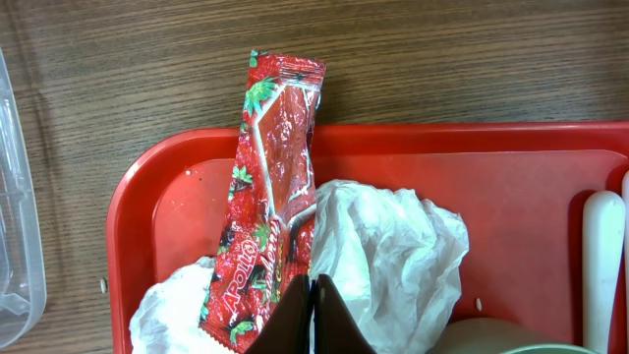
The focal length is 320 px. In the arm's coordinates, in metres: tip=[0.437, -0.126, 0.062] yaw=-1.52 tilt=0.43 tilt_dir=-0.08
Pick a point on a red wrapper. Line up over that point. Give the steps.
Red wrapper: at (262, 257)
Spot straight below the gripper: (307, 261)
Error right in the image ≈ -0.018 m
Error up in the image ≈ 0.000 m
Image right, in the arm's axes = (cos(yaw), sin(yaw)) = (cos(-1.52), sin(-1.52)) = (0.051, -0.999)
Image up, in the arm's axes = (-sin(yaw), cos(yaw)) = (0.999, 0.051)
Move = error right × image right + error up × image up = -0.018 × (0.051, -0.999) + 0.000 × (0.999, 0.051) = (-0.001, 0.018) m
Target = tip + move = (0.437, -0.126) + (-0.001, 0.018) = (0.436, -0.108) m
Length of the move = √((-0.001)² + 0.018²) = 0.018 m
Already lined up (within 0.02 m)? 0.018 < 0.02, so yes
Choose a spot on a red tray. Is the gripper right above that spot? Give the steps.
Red tray: at (514, 175)
Spot straight below the gripper: (307, 261)
Error right in the image ≈ 0.113 m
Error up in the image ≈ 0.034 m
Image right, in the arm's axes = (cos(yaw), sin(yaw)) = (cos(-1.52), sin(-1.52)) = (0.051, -0.999)
Image up, in the arm's axes = (-sin(yaw), cos(yaw)) = (0.999, 0.051)
Move = error right × image right + error up × image up = 0.113 × (0.051, -0.999) + 0.034 × (0.999, 0.051) = (0.040, -0.111) m
Target = tip + move = (0.437, -0.126) + (0.040, -0.111) = (0.477, -0.237) m
Length of the move = √(0.040² + (-0.111)²) = 0.118 m
Lined up (within 0.02 m)? 0.118 ≥ 0.02, so no
